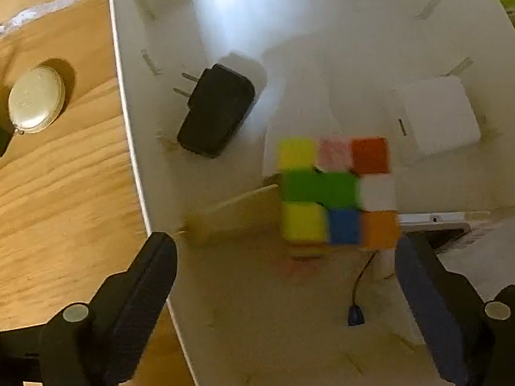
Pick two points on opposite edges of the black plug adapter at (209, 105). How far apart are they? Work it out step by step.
Physical span ≈ 6.0 cm
Endpoints: (187, 149), (228, 68)
Apparent span = √((228 − 187)² + (149 − 68)²) = 91 px
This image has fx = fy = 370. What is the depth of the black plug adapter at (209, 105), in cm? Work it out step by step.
Distance from the camera = focal length × physical span / apparent span = 370 × 6.0 / 91 = 24.4 cm
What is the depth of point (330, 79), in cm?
27.1
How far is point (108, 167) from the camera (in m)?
0.24
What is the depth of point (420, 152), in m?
0.23
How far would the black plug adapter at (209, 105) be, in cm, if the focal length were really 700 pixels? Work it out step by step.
Distance from the camera = focal length × physical span / apparent span = 700 × 6.0 / 91 = 46.2 cm
